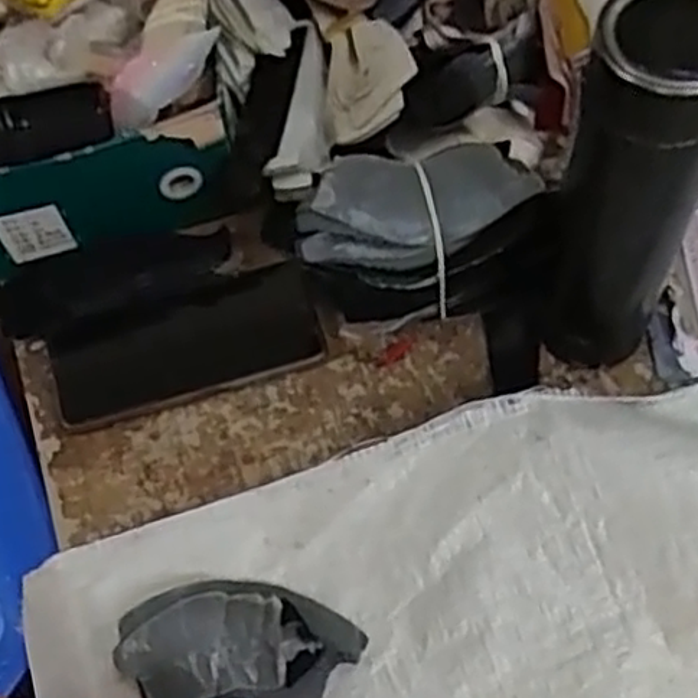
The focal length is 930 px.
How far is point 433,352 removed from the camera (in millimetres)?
578

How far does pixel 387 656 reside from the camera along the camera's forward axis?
0.48 meters

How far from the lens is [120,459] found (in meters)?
0.55

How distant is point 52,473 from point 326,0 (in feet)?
1.14

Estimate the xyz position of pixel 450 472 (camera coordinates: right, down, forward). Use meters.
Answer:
(0.057, 0.069, 0.512)

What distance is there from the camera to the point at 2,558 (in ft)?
2.58

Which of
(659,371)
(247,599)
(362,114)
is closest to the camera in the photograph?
(247,599)

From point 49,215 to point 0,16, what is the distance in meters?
0.12

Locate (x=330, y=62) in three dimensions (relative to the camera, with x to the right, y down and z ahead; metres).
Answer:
(-0.011, -0.187, 0.641)

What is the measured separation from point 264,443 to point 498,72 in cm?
27.2

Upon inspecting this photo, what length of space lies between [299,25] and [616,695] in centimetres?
47.6

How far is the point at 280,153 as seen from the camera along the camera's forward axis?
0.59 metres

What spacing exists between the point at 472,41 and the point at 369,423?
0.25m

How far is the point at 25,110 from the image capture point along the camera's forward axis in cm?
56.9

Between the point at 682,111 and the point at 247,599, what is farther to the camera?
the point at 247,599

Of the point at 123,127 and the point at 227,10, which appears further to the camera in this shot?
the point at 227,10

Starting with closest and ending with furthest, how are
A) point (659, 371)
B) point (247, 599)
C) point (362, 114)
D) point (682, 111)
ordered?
1. point (682, 111)
2. point (247, 599)
3. point (659, 371)
4. point (362, 114)

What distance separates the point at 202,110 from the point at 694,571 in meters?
0.38

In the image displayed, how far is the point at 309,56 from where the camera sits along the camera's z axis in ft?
2.07

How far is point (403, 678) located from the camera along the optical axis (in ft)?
1.57

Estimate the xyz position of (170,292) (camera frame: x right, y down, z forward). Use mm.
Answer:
(-113, -35, 603)

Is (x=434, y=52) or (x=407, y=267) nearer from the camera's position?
(x=407, y=267)

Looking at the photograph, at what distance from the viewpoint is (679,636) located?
47.3cm
